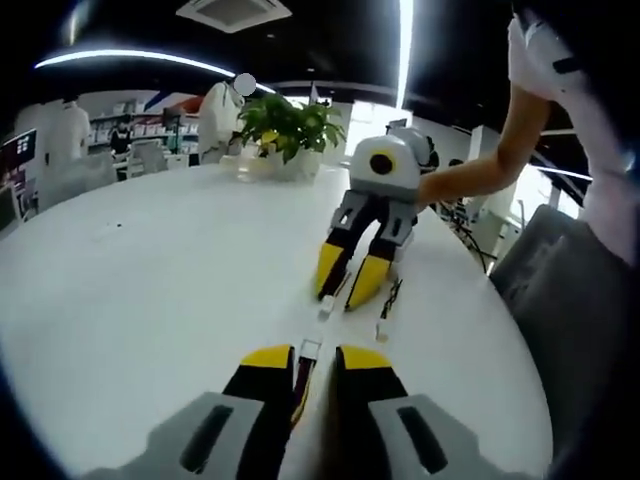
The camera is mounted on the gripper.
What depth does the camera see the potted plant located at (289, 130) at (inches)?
The depth is 22.8 inches.
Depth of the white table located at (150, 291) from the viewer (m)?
I'd estimate 0.141 metres.
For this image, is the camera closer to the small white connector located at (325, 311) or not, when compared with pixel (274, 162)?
Yes.
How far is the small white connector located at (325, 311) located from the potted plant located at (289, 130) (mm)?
They're about 597 millimetres apart.
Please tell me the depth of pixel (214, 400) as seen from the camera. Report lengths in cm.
4.9 centimetres from the camera.
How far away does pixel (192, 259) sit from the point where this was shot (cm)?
It's roughly 20.0 centimetres from the lens.
